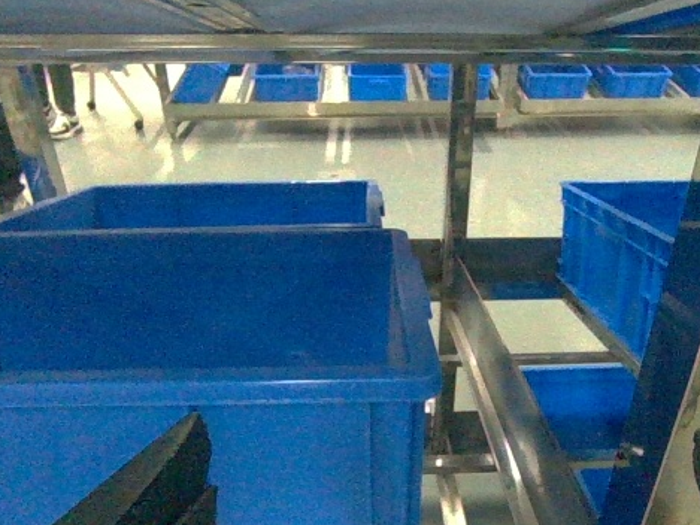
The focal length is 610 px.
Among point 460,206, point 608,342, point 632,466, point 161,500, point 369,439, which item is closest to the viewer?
point 161,500

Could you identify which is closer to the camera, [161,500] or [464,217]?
[161,500]

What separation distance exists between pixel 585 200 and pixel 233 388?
69.3 centimetres

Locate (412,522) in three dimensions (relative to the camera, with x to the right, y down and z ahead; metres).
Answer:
(0.042, 0.175, 0.396)

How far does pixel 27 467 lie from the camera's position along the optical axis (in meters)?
0.36

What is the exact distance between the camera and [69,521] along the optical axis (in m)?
0.08

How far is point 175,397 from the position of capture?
31.7 cm

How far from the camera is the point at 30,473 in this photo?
36.4cm

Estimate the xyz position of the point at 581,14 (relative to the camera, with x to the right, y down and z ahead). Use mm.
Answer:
(125, -135, 321)

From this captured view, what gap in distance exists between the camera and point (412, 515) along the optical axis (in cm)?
39.4

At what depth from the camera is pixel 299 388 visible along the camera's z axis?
0.32 m

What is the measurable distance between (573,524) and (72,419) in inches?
13.55

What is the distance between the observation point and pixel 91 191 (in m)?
1.01

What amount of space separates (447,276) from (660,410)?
2.517 ft

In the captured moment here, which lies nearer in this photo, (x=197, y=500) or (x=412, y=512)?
(x=197, y=500)

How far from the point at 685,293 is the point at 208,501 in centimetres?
19.6

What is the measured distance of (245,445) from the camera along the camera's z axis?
35.6cm

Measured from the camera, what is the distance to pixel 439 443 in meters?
1.20

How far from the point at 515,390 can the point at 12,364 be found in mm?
547

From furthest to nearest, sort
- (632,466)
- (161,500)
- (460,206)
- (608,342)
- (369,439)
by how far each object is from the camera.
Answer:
(460,206), (608,342), (369,439), (632,466), (161,500)

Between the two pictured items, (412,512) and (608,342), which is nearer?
(412,512)

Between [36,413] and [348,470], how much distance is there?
0.579ft

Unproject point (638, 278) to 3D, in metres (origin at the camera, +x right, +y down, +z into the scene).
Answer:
(0.337, 0.018, 0.679)
